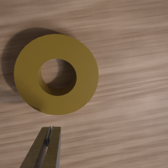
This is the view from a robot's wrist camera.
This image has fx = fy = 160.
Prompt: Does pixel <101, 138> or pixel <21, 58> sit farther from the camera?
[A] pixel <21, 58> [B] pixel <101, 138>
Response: B

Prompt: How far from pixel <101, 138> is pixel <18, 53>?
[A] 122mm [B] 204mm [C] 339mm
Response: A

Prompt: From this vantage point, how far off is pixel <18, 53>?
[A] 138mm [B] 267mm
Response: A

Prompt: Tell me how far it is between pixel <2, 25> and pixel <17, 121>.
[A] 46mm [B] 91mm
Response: B

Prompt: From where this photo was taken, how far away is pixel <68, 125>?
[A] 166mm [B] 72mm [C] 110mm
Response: A

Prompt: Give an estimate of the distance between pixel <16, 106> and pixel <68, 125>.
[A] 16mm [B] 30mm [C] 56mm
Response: C

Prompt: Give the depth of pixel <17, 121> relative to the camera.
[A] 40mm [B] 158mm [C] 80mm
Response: B

